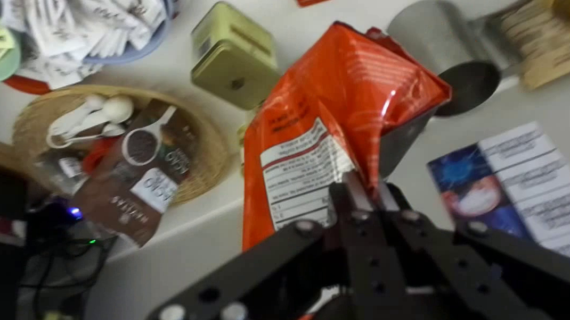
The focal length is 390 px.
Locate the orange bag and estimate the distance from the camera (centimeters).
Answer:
(328, 96), 16.9 centimeters

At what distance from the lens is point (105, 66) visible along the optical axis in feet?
1.71

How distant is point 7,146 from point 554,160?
745 mm

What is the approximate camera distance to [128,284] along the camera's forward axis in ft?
2.24

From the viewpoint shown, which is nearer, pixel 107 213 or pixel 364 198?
pixel 364 198

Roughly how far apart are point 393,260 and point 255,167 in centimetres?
10.3

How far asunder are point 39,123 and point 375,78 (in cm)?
52.0

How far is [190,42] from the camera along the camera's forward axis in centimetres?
52.0

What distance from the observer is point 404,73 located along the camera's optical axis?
15.8cm

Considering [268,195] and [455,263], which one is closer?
[455,263]

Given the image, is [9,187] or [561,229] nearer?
[561,229]

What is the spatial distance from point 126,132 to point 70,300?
0.42m

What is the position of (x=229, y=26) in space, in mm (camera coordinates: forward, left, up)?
(444, 63, 152)

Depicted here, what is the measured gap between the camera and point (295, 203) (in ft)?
0.57

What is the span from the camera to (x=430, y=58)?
429 millimetres

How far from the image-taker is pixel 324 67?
0.17m

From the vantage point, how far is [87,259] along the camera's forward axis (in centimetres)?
74.7

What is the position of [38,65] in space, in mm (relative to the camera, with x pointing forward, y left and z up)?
(462, 289, 112)
